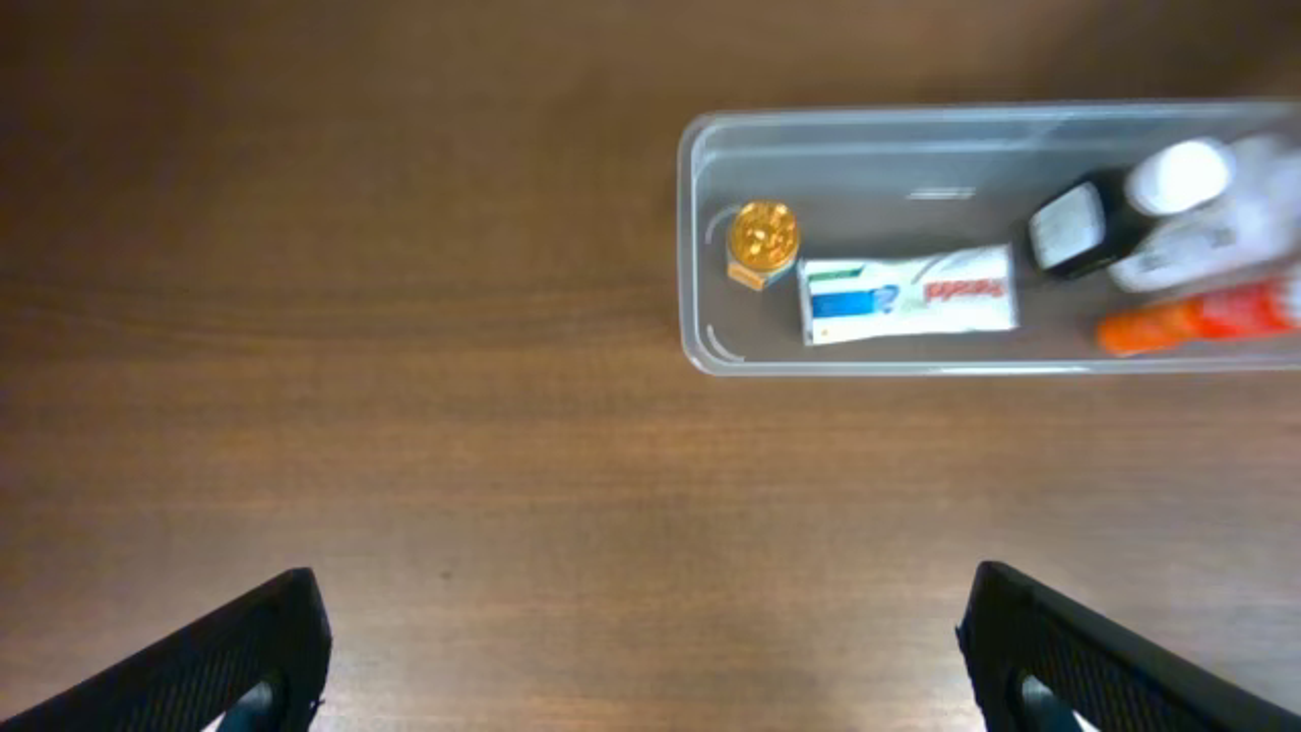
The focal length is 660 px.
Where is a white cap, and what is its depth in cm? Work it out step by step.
Pixel: (1182, 175)
Edge pixels: (1168, 149), (1193, 205)
Apparent span = √((1193 - 1168)² + (205 - 149)²) = 61 px
Physical span ≈ 3.0 cm
Depth = focal length × physical span / apparent span = 660 × 3.0 / 61 = 32.5 cm
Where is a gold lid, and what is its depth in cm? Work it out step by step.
Pixel: (765, 232)
Edge pixels: (764, 202), (764, 271)
Apparent span = 271 - 202 = 69 px
Physical span ≈ 4.0 cm
Depth = focal length × physical span / apparent span = 660 × 4.0 / 69 = 38.3 cm
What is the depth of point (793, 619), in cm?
40.8
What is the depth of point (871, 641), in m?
0.406
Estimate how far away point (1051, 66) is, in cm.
43.4
